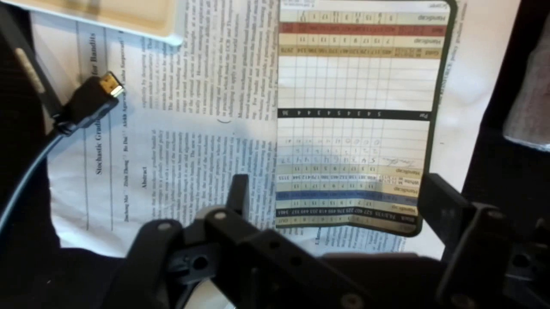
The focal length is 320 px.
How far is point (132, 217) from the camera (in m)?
0.22
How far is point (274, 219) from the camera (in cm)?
23.0
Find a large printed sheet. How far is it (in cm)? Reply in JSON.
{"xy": [206, 141], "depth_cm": 21.1}
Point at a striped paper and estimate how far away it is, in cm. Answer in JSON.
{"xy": [352, 81], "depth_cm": 20.2}
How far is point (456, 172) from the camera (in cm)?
22.3
